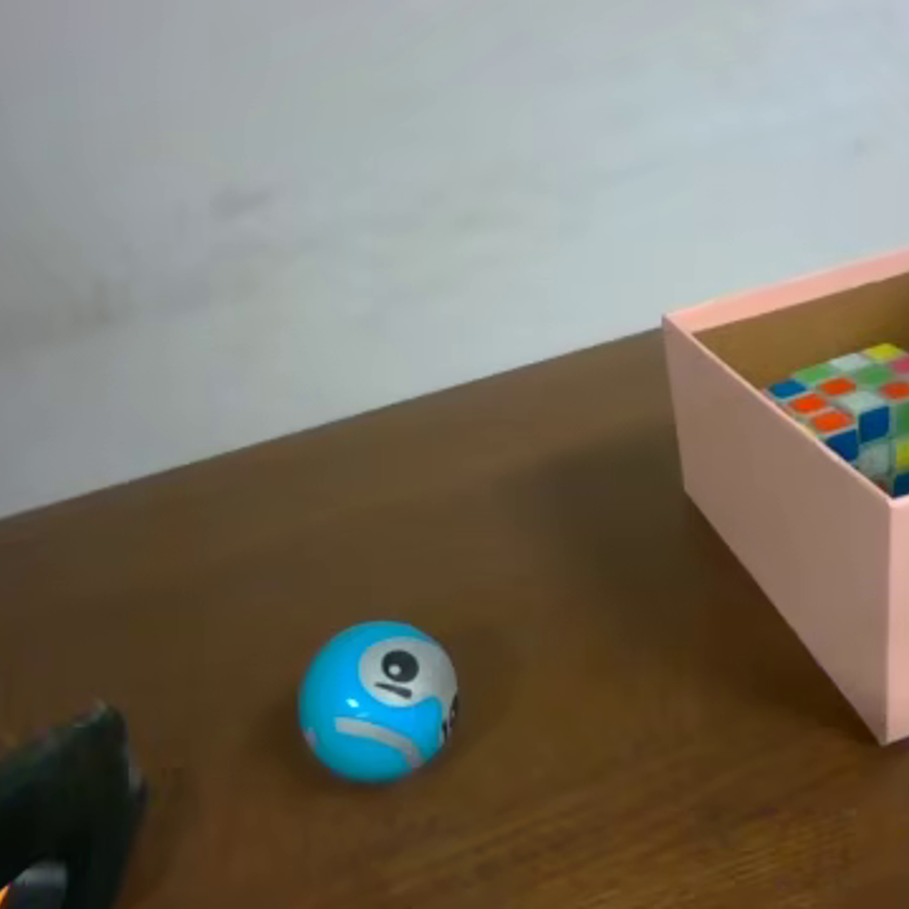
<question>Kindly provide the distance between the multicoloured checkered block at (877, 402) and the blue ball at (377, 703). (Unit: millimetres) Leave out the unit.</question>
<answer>250</answer>
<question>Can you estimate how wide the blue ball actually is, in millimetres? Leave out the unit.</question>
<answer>56</answer>
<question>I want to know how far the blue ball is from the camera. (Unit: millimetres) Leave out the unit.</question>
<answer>283</answer>
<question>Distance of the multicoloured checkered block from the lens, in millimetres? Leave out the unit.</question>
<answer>367</answer>
